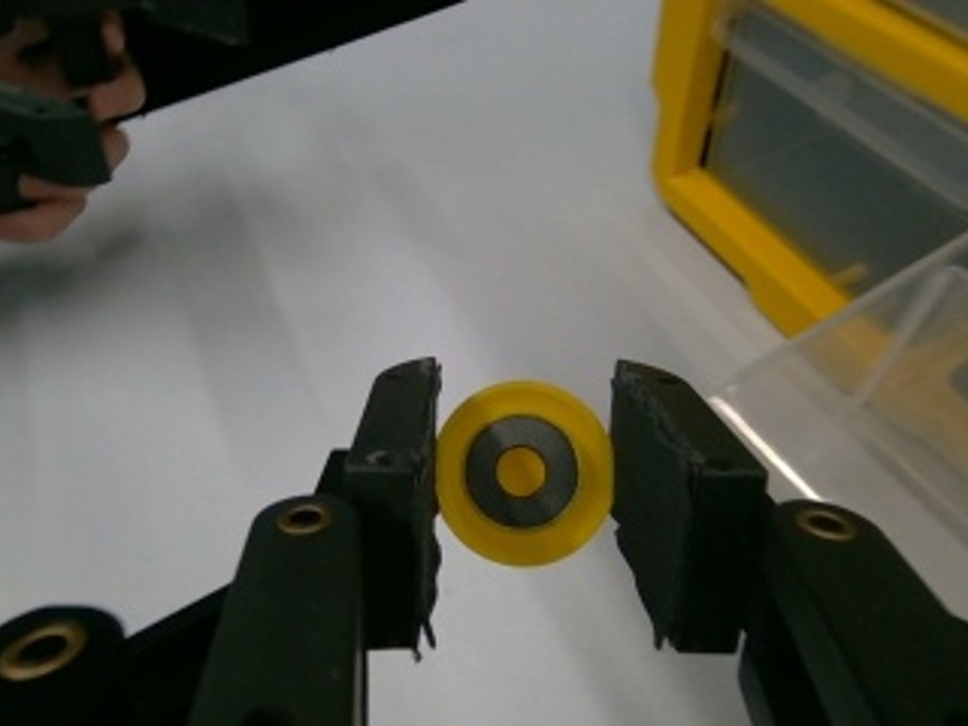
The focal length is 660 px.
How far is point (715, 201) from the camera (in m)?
0.282
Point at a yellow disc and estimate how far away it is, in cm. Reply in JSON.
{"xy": [536, 470], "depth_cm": 8.9}
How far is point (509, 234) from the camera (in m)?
0.317
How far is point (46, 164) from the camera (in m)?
0.187
